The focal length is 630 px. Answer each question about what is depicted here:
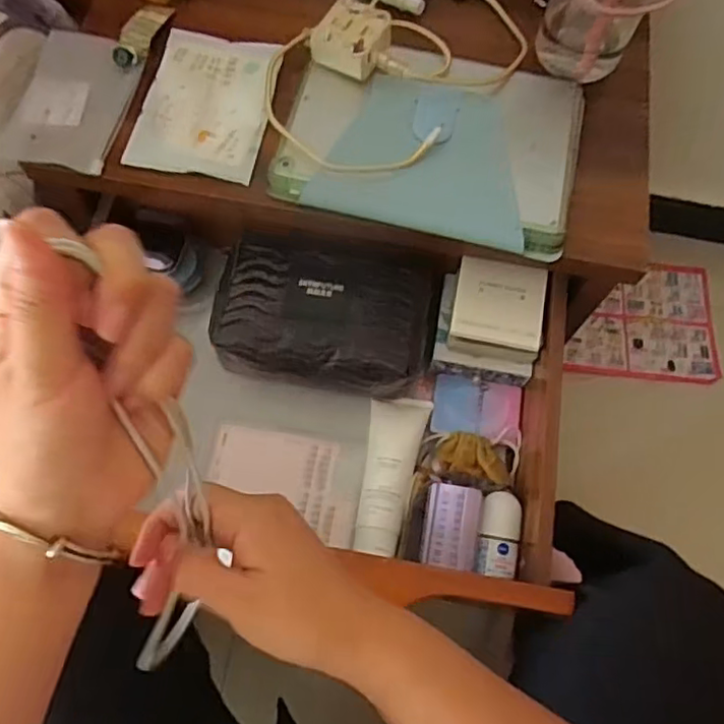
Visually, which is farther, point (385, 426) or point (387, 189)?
point (385, 426)

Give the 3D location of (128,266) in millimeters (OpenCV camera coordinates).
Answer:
(-80, -33, 218)

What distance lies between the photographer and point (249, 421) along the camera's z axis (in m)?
0.612

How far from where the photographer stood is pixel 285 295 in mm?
568

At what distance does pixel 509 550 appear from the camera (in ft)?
1.733

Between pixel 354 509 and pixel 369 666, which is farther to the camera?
pixel 354 509

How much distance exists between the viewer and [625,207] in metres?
0.563

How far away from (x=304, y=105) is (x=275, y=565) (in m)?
0.426

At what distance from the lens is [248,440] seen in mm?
603

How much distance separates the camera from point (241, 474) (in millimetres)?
589

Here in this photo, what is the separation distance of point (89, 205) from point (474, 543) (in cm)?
46.4

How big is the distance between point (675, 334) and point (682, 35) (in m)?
0.853

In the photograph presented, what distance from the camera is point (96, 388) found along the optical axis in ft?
0.736

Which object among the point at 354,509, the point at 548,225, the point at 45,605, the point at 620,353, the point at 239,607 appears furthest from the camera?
the point at 620,353

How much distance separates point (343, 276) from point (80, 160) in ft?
0.814

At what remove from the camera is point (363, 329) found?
1.846ft

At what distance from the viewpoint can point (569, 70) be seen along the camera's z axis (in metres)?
0.611

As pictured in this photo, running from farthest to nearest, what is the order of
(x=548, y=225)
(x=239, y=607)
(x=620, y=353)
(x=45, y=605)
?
(x=620, y=353)
(x=548, y=225)
(x=239, y=607)
(x=45, y=605)

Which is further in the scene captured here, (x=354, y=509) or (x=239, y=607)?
(x=354, y=509)

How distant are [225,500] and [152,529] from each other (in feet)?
0.129

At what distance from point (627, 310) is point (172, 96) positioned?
0.764 m

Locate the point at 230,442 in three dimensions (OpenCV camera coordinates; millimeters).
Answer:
(-125, 77, 601)

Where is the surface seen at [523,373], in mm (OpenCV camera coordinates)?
(154, 11, 604)
